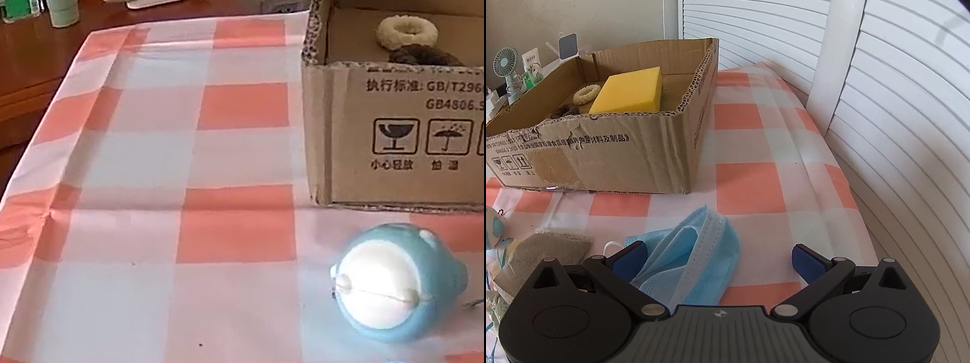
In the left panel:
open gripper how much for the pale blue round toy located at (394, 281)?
roughly 4.4 centimeters
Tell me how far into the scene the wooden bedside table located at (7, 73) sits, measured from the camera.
Its depth is about 53.1 centimeters.
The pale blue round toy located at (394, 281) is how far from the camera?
21.3 centimeters, roughly.
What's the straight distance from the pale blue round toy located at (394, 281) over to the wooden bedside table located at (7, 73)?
roughly 51.0 centimeters
